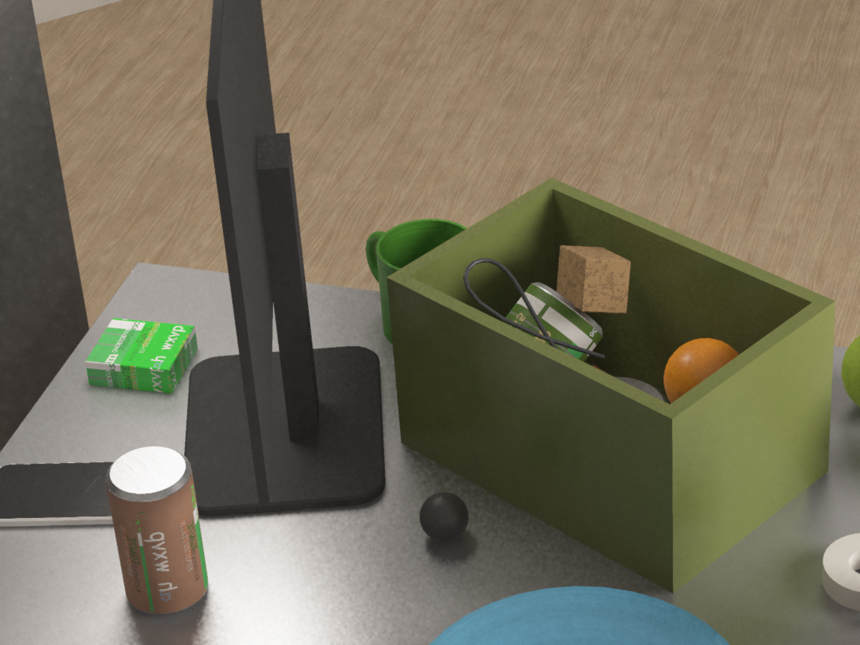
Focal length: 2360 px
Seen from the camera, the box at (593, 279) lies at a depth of 1.9m.
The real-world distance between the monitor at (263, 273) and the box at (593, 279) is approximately 0.3m.
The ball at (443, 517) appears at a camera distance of 1.9m.
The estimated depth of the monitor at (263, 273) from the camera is 1.9m.
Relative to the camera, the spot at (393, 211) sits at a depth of 4.1m.
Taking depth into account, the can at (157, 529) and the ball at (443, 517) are 0.2m apart.
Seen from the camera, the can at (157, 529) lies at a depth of 1.8m.
